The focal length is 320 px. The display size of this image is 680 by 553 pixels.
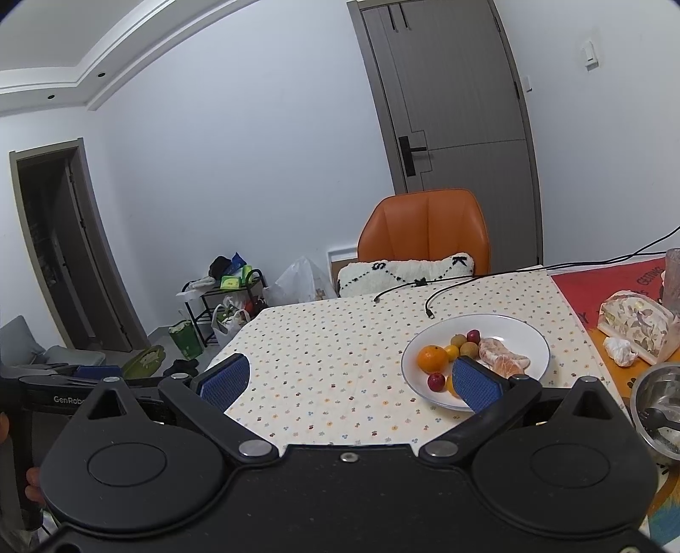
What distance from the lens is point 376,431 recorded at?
1.173 feet

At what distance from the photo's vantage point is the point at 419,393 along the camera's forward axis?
0.355 m

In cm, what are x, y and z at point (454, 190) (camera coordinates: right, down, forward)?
(35.2, -30.3, 99.1)

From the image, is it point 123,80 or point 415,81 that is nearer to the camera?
point 415,81

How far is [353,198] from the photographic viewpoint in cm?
185.0

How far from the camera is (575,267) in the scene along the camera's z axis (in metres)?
0.597

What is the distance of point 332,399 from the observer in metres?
0.432

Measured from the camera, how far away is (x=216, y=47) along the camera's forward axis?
5.159ft

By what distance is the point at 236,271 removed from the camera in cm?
204.9

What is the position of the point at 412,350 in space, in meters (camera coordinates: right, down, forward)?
(0.091, 0.099, 0.443)

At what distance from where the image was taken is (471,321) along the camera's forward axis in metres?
0.470

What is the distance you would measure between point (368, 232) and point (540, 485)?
109.2 centimetres

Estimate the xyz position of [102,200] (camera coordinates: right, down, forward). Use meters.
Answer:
(-2.237, -0.725, 2.163)

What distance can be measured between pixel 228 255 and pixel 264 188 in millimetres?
573

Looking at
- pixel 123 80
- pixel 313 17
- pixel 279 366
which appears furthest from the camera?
pixel 123 80

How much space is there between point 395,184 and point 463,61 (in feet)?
2.835

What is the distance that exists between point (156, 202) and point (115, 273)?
2.502 feet

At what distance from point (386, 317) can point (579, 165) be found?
1145mm

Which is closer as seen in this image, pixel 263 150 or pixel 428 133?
pixel 428 133

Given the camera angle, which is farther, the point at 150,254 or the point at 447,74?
the point at 150,254

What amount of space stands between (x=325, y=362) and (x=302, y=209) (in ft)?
5.071

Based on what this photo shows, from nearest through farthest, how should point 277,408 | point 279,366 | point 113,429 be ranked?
1. point 113,429
2. point 277,408
3. point 279,366

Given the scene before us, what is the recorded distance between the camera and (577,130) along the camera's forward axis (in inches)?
37.37
